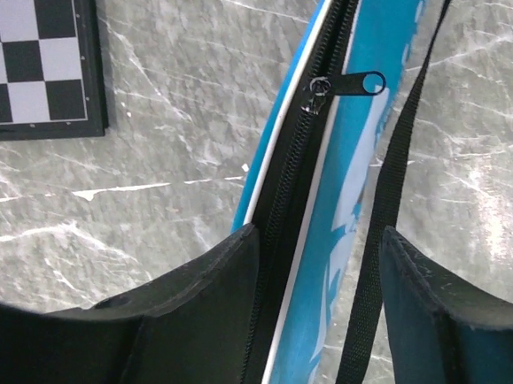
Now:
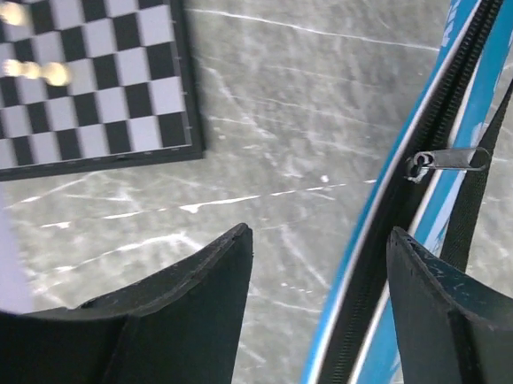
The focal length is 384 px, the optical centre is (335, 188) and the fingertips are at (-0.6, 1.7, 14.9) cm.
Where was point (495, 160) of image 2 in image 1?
[425, 156]
